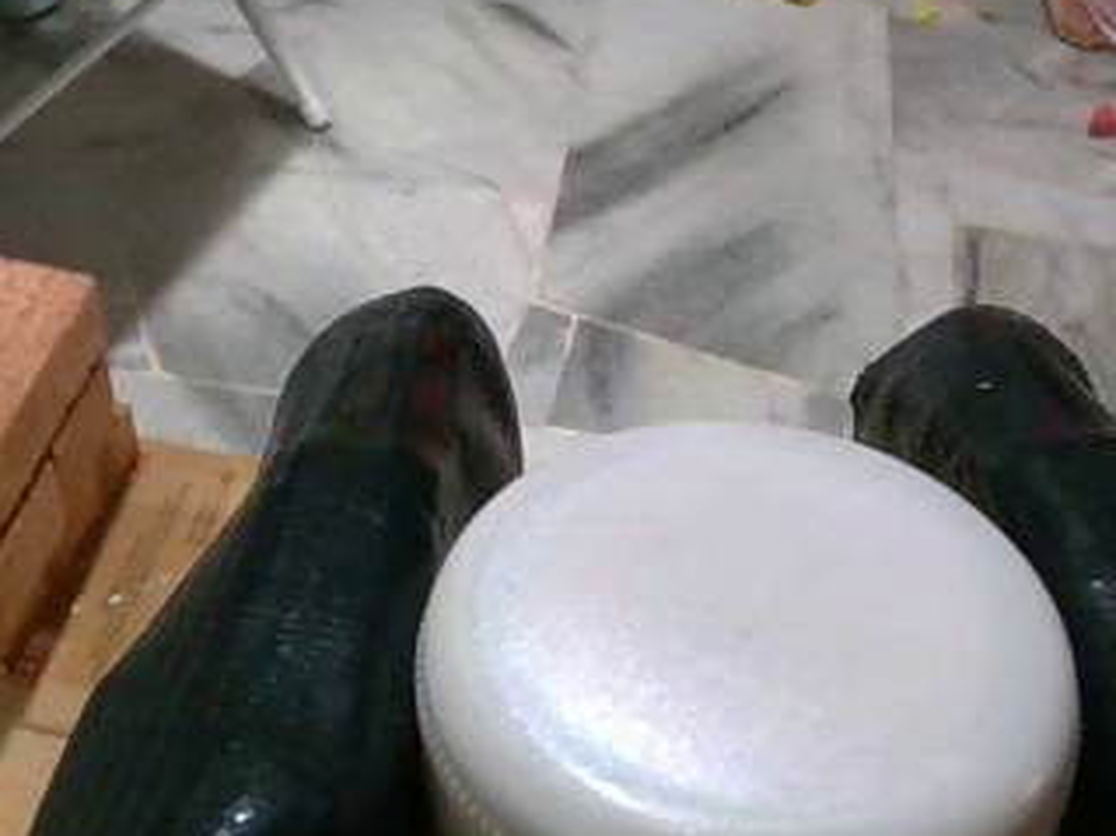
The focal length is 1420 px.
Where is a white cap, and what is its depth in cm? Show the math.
Pixel: (750, 753)
Edges: (428, 780), (1072, 780)
Span in pixels = 1072 − 428 = 644 px
Actual span ≈ 2.7 cm
Distance from the camera = focal length × actual span / span in pixels = 1420 × 2.7 / 644 = 6.0 cm
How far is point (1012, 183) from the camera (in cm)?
136.1
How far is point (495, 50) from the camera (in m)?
1.446
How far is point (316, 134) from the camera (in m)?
1.331
